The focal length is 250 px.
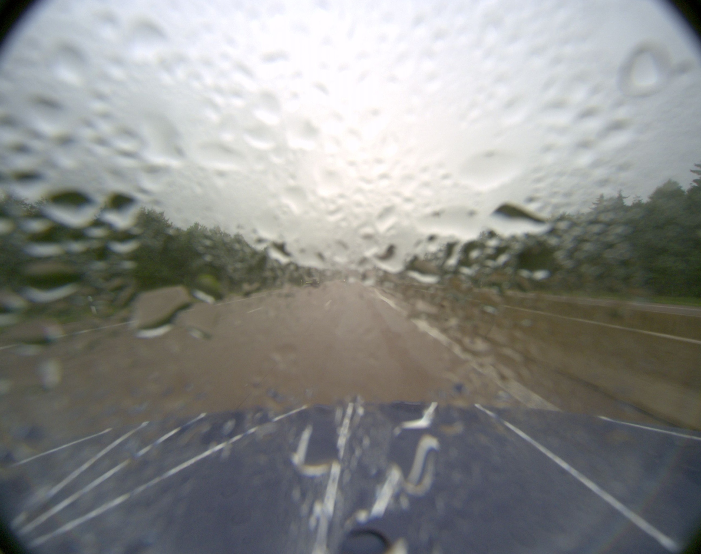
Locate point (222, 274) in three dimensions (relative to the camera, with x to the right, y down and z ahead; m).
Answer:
(-24.95, -0.98, 47.31)

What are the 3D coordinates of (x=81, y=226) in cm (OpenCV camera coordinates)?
(-3647, -724, 3319)

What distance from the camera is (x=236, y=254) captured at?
55.3m

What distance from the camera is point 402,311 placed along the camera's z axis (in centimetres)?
1111

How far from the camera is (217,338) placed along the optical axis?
7033 mm

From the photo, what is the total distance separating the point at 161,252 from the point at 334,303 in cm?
4054

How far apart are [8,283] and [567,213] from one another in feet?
279

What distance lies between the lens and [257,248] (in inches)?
2901

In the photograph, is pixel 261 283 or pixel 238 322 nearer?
pixel 238 322

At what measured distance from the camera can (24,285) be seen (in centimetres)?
1860

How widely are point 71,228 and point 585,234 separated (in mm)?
80066

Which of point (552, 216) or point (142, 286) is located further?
point (552, 216)

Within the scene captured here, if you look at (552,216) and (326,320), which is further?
(552,216)

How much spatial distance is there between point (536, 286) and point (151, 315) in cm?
5291

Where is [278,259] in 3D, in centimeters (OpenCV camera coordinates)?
(-2361, -649, 7893)

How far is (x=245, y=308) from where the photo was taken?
14.5 meters

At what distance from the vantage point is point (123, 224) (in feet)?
120

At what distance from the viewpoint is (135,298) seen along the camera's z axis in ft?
93.0

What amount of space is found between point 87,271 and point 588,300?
44669mm

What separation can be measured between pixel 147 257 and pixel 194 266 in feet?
32.0

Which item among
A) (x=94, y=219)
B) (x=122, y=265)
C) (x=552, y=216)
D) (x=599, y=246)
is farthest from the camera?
(x=552, y=216)

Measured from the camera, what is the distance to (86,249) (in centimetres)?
2530

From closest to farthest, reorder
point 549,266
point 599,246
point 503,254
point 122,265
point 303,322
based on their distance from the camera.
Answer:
point 303,322 < point 122,265 < point 599,246 < point 549,266 < point 503,254
